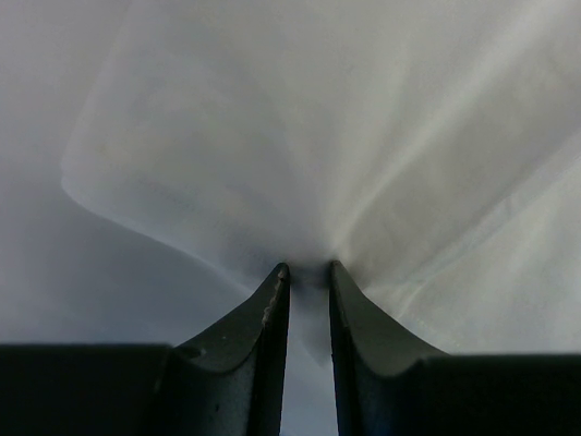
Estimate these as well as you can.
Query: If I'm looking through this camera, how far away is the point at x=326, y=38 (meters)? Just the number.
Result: 0.116
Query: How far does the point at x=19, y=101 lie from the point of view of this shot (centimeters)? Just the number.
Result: 14.4
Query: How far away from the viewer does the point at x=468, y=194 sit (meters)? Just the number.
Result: 0.129
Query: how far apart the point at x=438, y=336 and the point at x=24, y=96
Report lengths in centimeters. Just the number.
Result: 16.5
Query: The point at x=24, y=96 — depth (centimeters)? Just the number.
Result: 14.3
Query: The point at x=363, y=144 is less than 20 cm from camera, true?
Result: Yes
